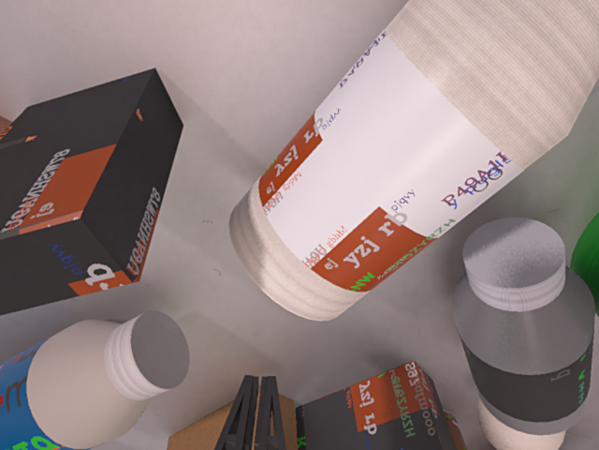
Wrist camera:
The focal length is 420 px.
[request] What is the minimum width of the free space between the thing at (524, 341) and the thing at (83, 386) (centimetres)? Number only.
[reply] 11
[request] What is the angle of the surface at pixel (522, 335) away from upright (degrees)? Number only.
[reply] 56
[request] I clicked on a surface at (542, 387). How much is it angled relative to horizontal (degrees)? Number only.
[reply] 10
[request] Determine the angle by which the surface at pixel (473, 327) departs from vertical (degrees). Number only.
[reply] 19
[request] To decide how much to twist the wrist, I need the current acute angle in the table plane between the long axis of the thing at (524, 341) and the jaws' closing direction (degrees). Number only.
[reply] 65
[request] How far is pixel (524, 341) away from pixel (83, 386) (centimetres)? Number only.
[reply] 15
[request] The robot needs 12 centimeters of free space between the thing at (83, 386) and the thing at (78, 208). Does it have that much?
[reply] Nope
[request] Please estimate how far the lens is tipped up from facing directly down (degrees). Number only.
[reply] 41
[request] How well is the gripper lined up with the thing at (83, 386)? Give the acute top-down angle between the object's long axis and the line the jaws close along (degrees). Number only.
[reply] 33
